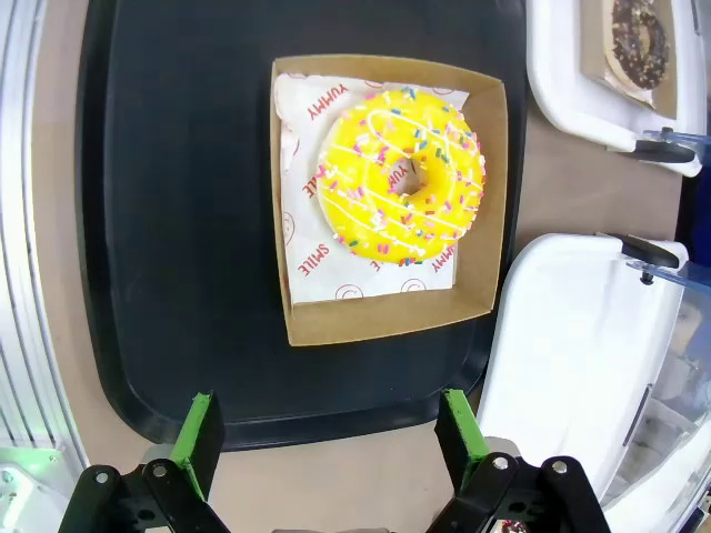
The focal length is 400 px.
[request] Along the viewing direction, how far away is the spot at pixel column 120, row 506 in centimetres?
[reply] Around 7.6 centimeters.
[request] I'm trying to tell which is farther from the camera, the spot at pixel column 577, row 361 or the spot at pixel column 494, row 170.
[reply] It's the spot at pixel column 577, row 361.
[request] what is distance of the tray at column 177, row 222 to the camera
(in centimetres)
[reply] 20.3 centimeters, roughly.
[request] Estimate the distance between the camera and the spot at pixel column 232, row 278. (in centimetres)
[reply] Approximately 22.2 centimeters.
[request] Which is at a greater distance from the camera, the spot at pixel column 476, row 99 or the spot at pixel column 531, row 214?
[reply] I'd go with the spot at pixel column 531, row 214.
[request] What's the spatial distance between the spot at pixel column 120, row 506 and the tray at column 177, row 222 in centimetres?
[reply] The distance is about 15.8 centimeters.
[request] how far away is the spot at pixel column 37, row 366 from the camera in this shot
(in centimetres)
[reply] Depth: 30.8 centimeters.
